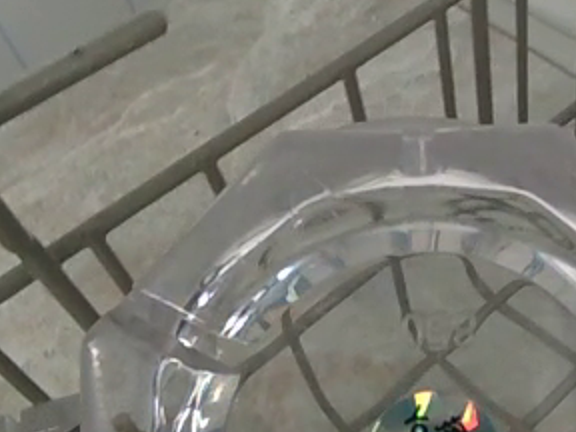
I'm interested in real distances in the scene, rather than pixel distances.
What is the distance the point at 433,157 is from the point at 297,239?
19 mm

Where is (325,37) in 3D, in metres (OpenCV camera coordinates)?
(0.022, -0.104, 0.452)

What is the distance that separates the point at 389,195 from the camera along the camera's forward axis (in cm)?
9.0

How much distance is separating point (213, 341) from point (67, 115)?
15.49 inches

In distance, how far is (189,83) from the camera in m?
0.451

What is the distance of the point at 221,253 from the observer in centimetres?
8.8

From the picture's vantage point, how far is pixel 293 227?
91 mm

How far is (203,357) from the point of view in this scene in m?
0.087

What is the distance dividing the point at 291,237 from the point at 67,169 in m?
0.358

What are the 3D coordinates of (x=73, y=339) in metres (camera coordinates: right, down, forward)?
(-0.090, 0.052, 0.356)

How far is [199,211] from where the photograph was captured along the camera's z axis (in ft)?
1.275

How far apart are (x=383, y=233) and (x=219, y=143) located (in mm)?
91

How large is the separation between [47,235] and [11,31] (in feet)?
0.654

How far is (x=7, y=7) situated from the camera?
52.5 centimetres

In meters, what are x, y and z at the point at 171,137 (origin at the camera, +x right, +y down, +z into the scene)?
(-0.060, -0.042, 0.426)

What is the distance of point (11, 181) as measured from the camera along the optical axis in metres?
0.431

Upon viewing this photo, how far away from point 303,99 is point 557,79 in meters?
0.251

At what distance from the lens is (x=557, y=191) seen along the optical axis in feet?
0.272
